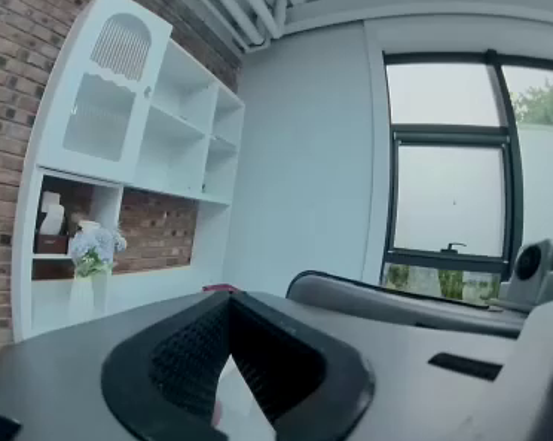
Of the surface at (208, 132) and the surface at (376, 51), the shallower in depth is the surface at (208, 132).
Of the surface at (281, 106) and the surface at (54, 156), the shallower in depth is the surface at (54, 156).
Of the surface at (78, 336) and the surface at (216, 158), the shallower in depth is the surface at (78, 336).
The z-distance from the camera to the surface at (373, 107) is 130 centimeters.
The real-world distance between the surface at (281, 106) and the surface at (216, 158) is approximately 64 centimeters.
